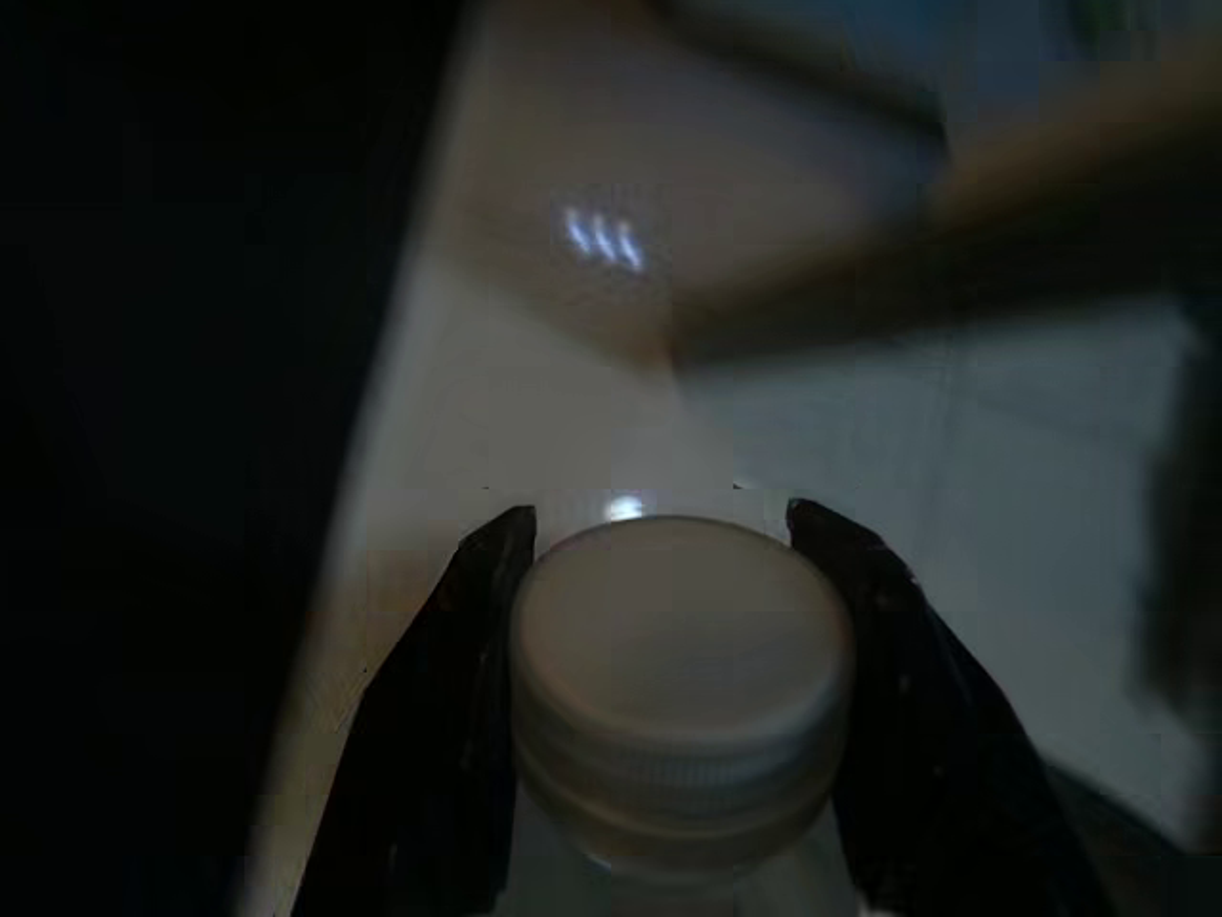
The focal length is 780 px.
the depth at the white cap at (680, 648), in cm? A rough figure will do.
7 centimeters.
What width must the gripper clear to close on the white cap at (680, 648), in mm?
31 millimeters.
